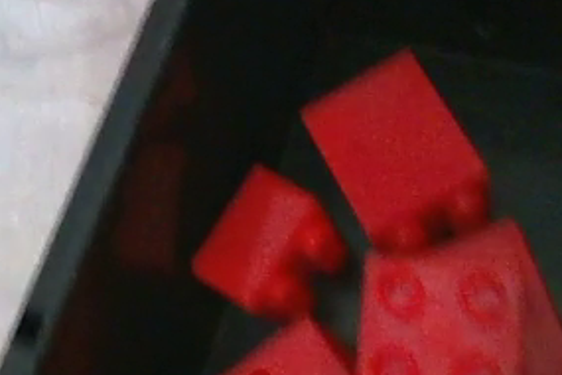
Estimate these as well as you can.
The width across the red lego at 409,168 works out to 3.1 cm.
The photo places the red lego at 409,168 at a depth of 18.5 cm.
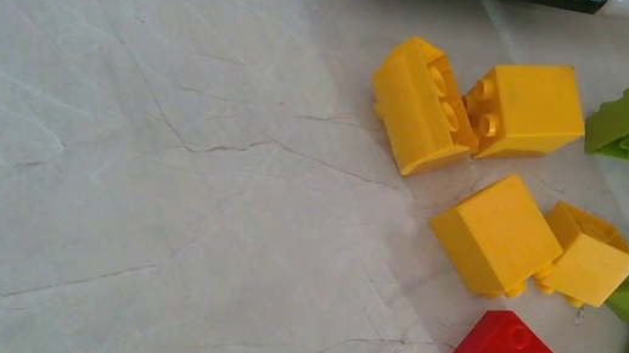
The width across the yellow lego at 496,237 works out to 4.1 cm.
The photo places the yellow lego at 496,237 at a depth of 18.7 cm.
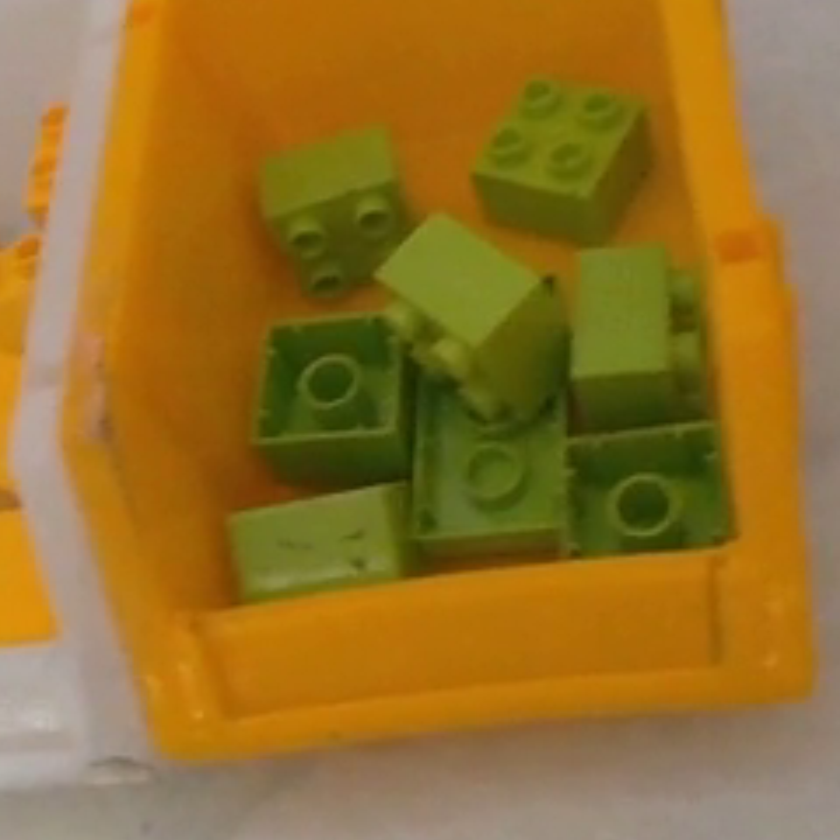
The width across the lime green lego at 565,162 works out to 3.7 cm.
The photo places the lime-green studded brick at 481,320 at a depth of 26.6 cm.
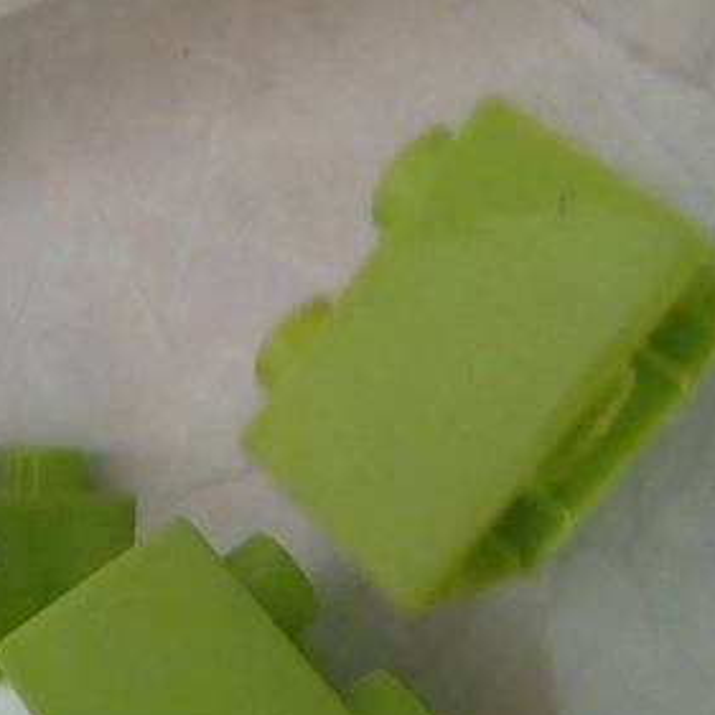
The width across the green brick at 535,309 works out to 3.1 cm.
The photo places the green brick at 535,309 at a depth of 6.6 cm.
